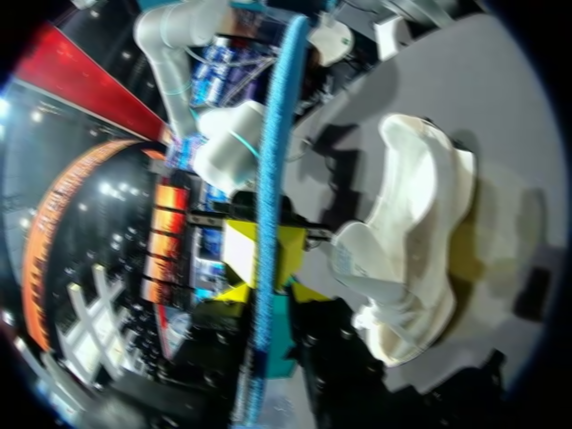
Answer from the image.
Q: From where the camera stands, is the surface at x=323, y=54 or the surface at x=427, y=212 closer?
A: The surface at x=427, y=212.
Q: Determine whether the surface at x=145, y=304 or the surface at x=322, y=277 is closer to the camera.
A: The surface at x=322, y=277.
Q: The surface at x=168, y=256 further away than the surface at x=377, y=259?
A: Yes.
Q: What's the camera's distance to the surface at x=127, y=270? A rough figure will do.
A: Roughly 16 feet.
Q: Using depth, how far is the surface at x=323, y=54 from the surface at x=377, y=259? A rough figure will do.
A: Roughly 7 feet.
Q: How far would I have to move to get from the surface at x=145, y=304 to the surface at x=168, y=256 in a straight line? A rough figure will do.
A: Roughly 7 feet.
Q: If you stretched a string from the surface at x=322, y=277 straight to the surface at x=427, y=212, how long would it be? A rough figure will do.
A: Roughly 1 foot.
